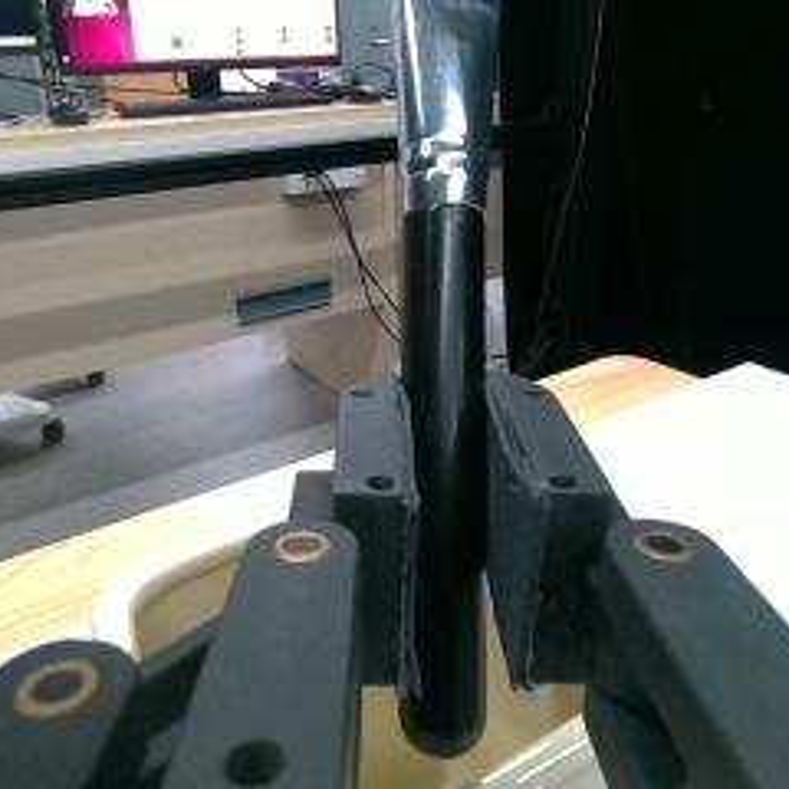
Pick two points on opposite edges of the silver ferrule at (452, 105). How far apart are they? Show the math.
Actual span ≈ 1.4 cm
Edge pixels: (399, 105), (491, 105)
Apparent span = 491 - 399 = 92 px
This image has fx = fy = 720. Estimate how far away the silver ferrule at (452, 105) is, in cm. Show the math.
Depth = focal length * actual span / apparent span = 720 * 1.4 / 92 = 11.0 cm
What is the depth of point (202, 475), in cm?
157.1
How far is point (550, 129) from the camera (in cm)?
119.6
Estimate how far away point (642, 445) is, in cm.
39.0
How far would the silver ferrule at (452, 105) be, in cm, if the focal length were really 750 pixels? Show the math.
Depth = focal length * actual span / apparent span = 750 * 1.4 / 92 = 11.4 cm
